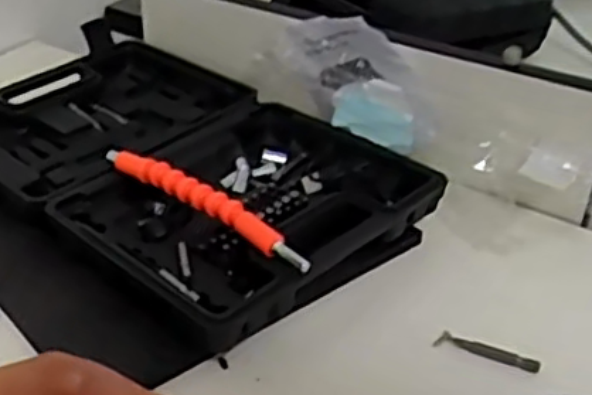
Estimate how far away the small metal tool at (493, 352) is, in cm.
45.4
